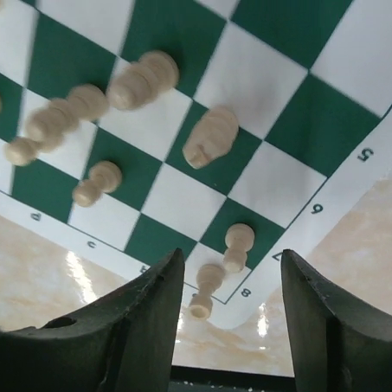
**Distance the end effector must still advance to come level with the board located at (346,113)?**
1.8 in

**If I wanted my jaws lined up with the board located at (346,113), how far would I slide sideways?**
Right: 1.9 in

